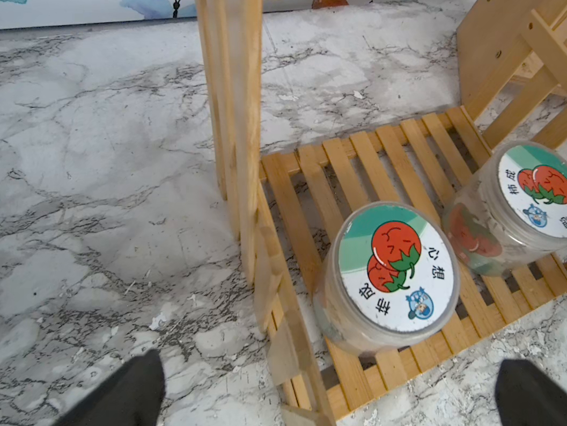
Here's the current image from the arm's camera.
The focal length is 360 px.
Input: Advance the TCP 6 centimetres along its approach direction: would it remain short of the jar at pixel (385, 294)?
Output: yes
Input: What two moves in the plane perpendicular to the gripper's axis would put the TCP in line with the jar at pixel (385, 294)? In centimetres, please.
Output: right: 3.4 / down: 7.0
